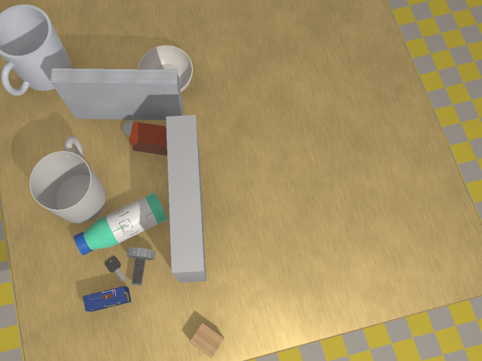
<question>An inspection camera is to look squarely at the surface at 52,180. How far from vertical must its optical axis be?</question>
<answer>88°</answer>
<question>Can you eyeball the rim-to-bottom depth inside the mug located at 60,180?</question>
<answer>95 mm</answer>
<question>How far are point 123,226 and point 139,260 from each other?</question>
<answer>52 mm</answer>
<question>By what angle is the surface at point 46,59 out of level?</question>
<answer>89°</answer>
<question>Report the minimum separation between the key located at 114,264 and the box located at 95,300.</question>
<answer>10 mm</answer>
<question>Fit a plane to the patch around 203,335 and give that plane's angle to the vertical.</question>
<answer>90°</answer>
